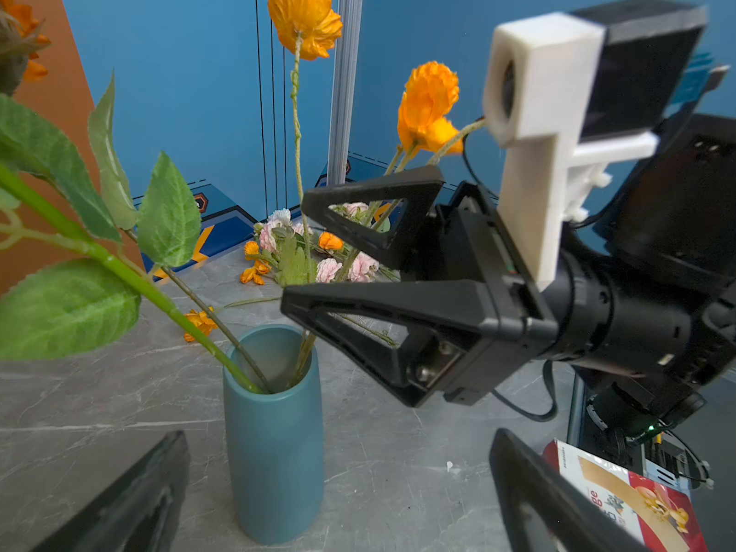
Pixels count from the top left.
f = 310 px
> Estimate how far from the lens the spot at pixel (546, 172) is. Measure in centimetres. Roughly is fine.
Roughly 12 cm from the viewpoint.
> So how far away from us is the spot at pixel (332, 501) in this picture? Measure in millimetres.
I'd estimate 359 mm.
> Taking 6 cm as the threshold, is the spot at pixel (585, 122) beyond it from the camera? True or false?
true
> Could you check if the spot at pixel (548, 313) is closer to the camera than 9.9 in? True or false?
true
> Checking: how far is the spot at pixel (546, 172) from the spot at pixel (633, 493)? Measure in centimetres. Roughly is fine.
Looks like 44 cm.
